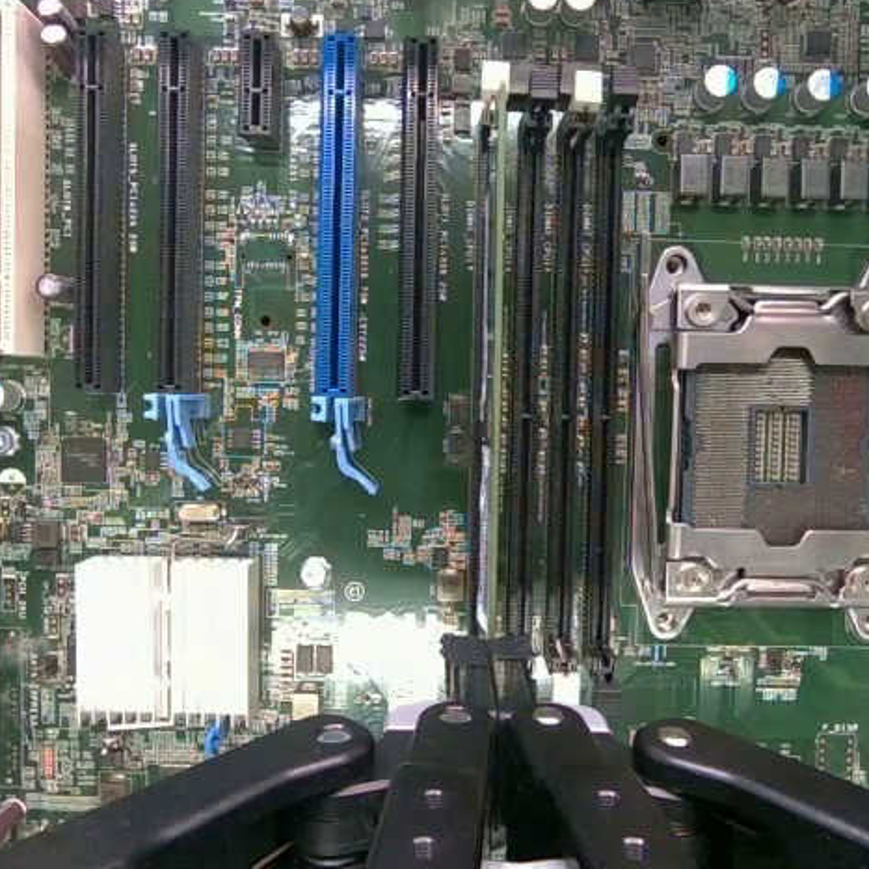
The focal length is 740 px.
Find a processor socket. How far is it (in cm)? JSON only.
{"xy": [784, 443], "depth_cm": 19.1}
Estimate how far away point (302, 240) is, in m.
0.190
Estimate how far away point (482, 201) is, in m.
0.189
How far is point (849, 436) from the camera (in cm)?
19.1
